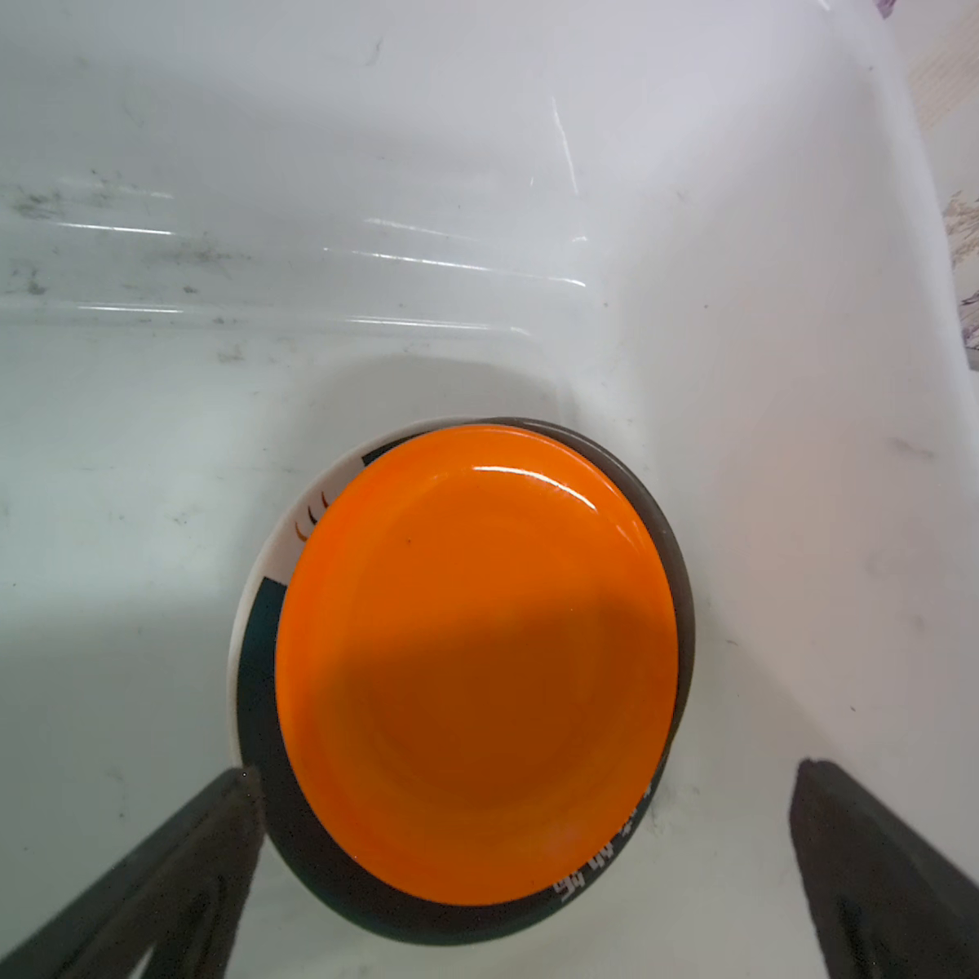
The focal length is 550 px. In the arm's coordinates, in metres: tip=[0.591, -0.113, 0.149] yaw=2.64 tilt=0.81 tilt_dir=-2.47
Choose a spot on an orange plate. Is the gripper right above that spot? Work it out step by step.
Orange plate: at (475, 662)
Spot straight below the gripper: (421, 720)
Offset right in the image ≈ 0.020 m
Offset up in the image ≈ 0.016 m
Image right, in the arm's axes = (cos(yaw), sin(yaw)) = (cos(2.64), sin(2.64)) = (-0.877, 0.481)
Image up, in the arm's axes = (-sin(yaw), cos(yaw)) = (-0.481, -0.877)
Move = offset right * image right + offset up * image up = 0.020 * (-0.877, 0.481) + 0.016 * (-0.481, -0.877) = (-0.025, -0.004) m
Goal = tip + move = (0.591, -0.113) + (-0.025, -0.004) = (0.566, -0.117) m
Length of the move = sqrt((-0.025)^2 + (-0.004)^2) = 0.025 m
Lined up (within 0.02 m)? 0.025 >= 0.02, so no
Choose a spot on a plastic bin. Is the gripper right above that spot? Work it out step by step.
Plastic bin: at (777, 338)
Spot straight below the gripper: (421, 720)
Offset right in the image ≈ 0.113 m
Offset up in the image ≈ 0.123 m
Image right, in the arm's axes = (cos(yaw), sin(yaw)) = (cos(2.64), sin(2.64)) = (-0.877, 0.481)
Image up, in the arm's axes = (-sin(yaw), cos(yaw)) = (-0.481, -0.877)
Move = offset right * image right + offset up * image up = 0.113 * (-0.877, 0.481) + 0.123 * (-0.481, -0.877) = (-0.158, -0.054) m
Goal = tip + move = (0.591, -0.113) + (-0.158, -0.054) = (0.433, -0.167) m
Length of the move = sqrt((-0.158)^2 + (-0.054)^2) = 0.167 m
Lined up (within 0.02 m)? 0.167 >= 0.02, so no
